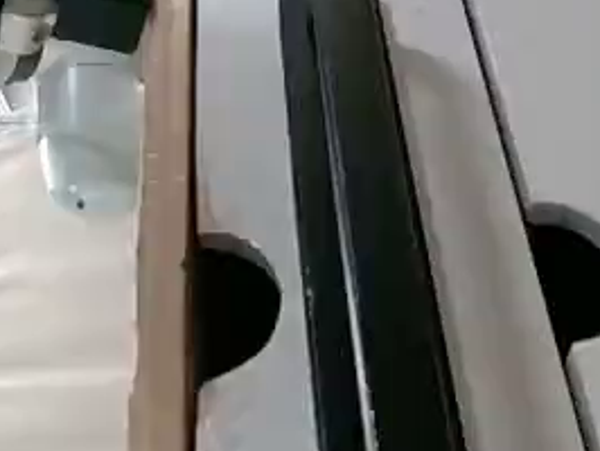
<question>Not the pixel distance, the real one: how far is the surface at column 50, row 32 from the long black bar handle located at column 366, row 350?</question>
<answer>About 16.5 centimetres apart.</answer>
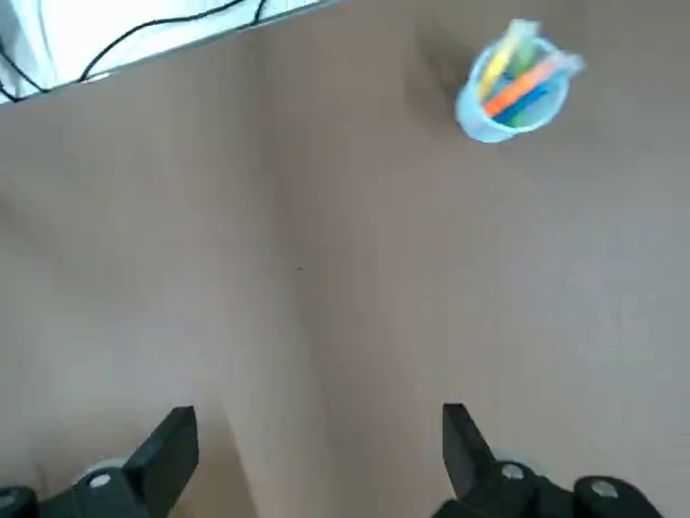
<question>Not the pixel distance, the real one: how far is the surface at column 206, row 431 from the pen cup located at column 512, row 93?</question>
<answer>About 57.2 centimetres apart.</answer>
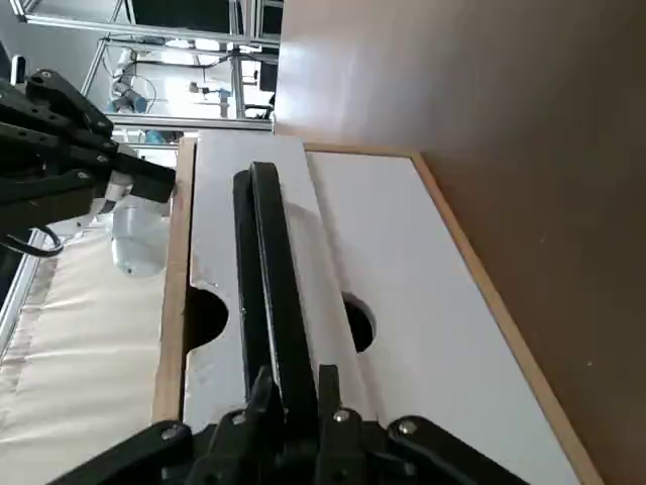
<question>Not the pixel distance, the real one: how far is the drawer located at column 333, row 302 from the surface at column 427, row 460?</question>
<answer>About 13.0 centimetres apart.</answer>
